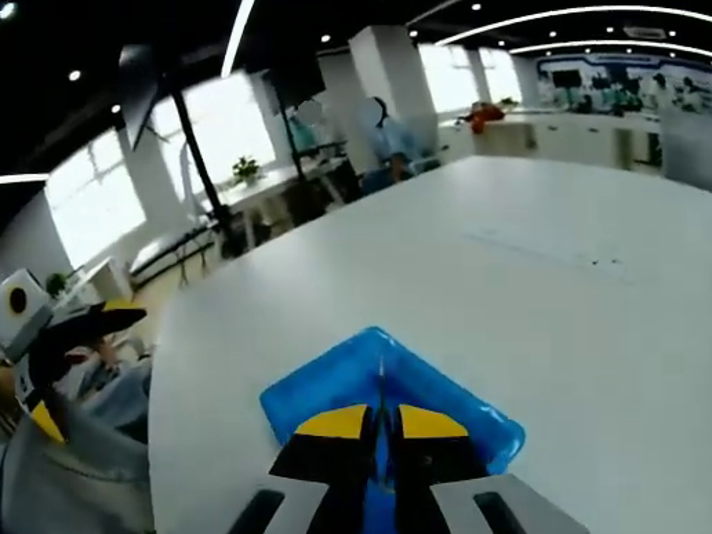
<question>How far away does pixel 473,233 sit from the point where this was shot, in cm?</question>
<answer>Pixel 473,233 has a depth from the camera of 47.2 centimetres.</answer>
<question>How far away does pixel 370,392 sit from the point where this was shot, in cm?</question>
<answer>Pixel 370,392 has a depth from the camera of 25.1 centimetres.</answer>
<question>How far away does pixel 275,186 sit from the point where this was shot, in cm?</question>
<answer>Pixel 275,186 has a depth from the camera of 201.5 centimetres.</answer>
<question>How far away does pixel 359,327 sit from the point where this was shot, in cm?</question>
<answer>Pixel 359,327 has a depth from the camera of 35.0 centimetres.</answer>
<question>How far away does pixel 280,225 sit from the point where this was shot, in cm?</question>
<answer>Pixel 280,225 has a depth from the camera of 296.7 centimetres.</answer>
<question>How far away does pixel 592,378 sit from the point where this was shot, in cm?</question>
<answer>Pixel 592,378 has a depth from the camera of 17.8 centimetres.</answer>
